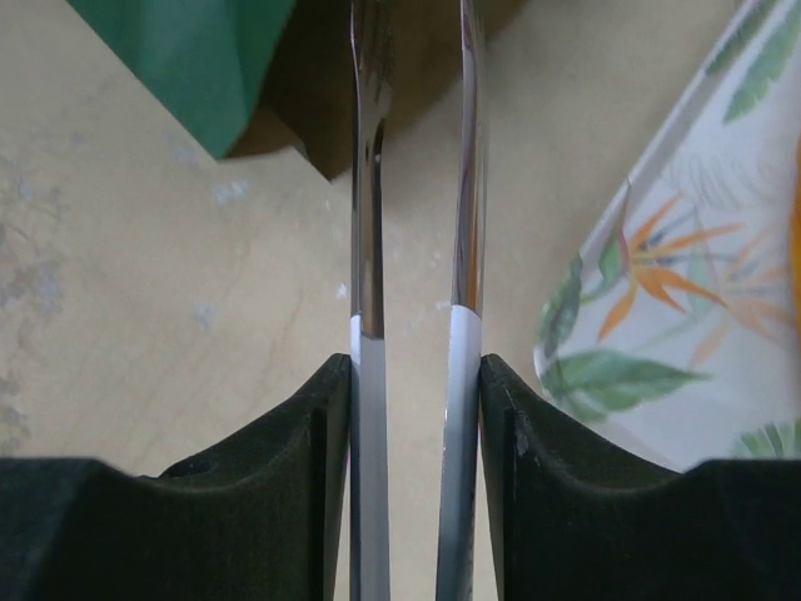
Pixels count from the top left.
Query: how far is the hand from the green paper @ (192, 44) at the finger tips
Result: 13.9 cm
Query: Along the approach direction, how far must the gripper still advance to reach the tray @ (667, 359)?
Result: 5.6 cm
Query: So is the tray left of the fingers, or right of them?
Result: right
